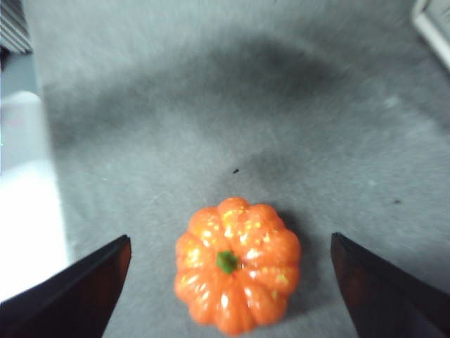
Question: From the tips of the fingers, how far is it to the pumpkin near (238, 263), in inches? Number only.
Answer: 2.7

